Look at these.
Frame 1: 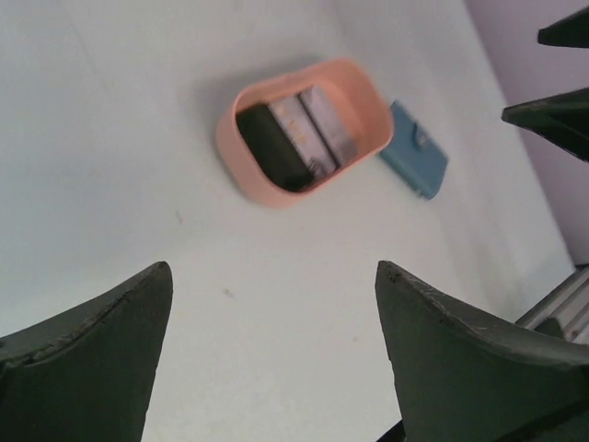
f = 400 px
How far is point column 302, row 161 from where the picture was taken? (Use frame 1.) 373 mm.
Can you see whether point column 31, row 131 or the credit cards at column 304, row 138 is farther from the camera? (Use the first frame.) The credit cards at column 304, row 138.
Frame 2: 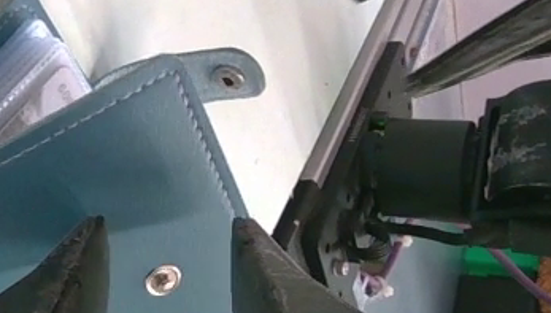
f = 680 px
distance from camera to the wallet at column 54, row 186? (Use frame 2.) 136 mm.
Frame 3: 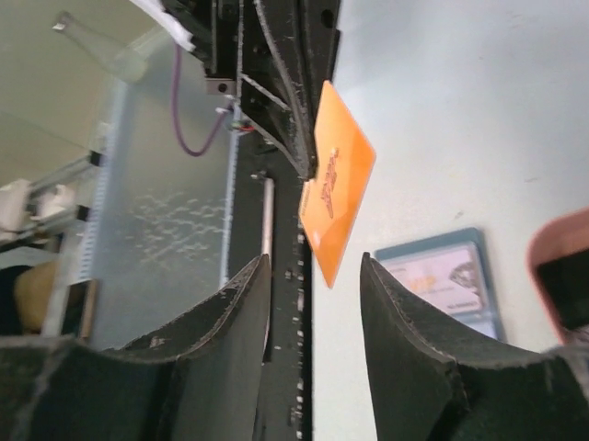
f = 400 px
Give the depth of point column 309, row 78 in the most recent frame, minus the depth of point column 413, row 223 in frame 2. -249 mm.
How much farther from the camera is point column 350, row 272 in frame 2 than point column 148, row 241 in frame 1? 138 mm.
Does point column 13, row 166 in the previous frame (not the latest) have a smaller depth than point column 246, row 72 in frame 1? Yes.
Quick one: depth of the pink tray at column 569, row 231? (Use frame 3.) 296 mm.
